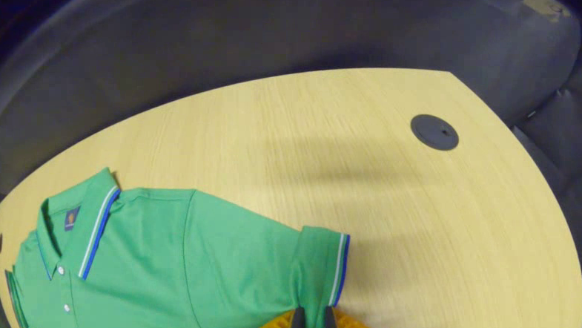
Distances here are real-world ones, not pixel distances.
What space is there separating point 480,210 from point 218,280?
0.216 meters

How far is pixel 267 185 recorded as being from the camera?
180 millimetres

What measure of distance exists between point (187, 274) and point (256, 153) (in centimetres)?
12.2

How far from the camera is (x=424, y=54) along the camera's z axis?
28.2 centimetres

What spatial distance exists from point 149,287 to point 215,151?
140mm

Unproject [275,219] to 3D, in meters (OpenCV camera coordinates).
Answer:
(-0.011, 0.043, 0.161)

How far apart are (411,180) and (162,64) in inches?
12.05

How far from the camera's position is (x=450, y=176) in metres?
0.175

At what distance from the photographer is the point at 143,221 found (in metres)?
0.165

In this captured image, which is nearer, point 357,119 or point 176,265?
point 176,265

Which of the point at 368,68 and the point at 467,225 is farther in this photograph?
the point at 368,68

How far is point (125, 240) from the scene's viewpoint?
15.4 cm

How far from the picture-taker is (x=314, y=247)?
144mm

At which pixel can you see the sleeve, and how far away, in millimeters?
[320, 262], 137 millimeters

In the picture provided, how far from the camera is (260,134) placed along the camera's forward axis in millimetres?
218

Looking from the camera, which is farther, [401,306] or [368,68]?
[368,68]

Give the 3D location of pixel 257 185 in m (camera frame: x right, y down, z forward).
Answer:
(-0.026, 0.018, 0.181)

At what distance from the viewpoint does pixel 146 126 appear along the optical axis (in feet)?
0.832
